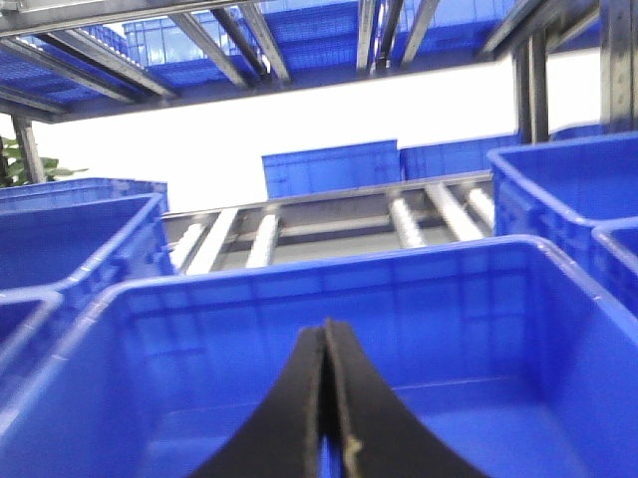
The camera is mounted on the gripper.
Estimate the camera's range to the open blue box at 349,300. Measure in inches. 18.7 inches
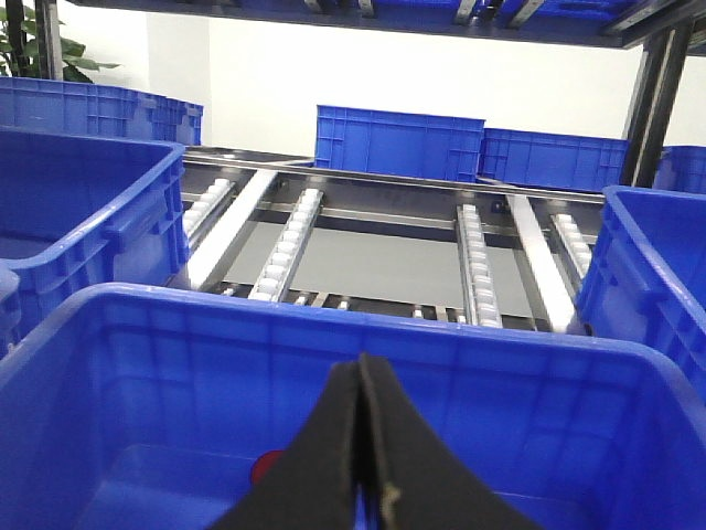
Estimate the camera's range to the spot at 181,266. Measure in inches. 27.3 inches
